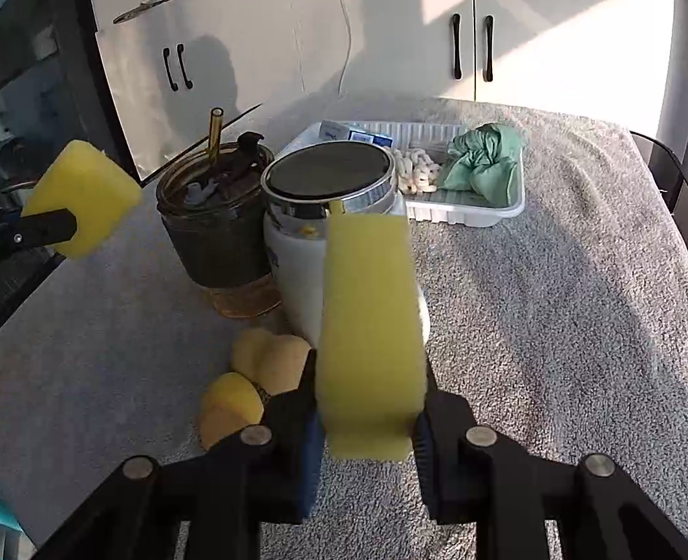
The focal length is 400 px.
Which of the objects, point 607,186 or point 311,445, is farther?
point 607,186

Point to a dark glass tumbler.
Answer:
[219,232]

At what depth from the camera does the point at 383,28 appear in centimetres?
65.7

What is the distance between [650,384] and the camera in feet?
0.65

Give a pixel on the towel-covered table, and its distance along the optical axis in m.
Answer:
(559, 330), 0.248 m

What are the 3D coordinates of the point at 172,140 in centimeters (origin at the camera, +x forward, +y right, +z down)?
(109.3, -53.5, -42.4)

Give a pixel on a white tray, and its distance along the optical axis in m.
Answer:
(490,215), 0.309 m

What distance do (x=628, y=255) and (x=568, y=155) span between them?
0.20 m

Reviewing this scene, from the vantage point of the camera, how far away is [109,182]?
19.5 centimetres

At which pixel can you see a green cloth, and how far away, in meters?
(483,173), 0.347 meters

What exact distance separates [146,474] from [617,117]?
2.704 ft

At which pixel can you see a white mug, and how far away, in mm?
[311,226], 197 mm

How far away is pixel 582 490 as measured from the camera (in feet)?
0.20

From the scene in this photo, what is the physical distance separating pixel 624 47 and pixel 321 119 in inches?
22.30

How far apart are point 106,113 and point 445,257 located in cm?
133.1

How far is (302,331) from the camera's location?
24.8 centimetres

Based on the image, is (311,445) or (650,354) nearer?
(311,445)

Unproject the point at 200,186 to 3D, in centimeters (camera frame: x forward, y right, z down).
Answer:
(25.2, -9.8, -6.3)

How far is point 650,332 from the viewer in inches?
8.93

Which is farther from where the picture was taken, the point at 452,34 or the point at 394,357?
the point at 452,34

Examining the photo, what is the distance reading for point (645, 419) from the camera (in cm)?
18.3

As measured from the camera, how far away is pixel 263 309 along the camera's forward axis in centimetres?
29.7
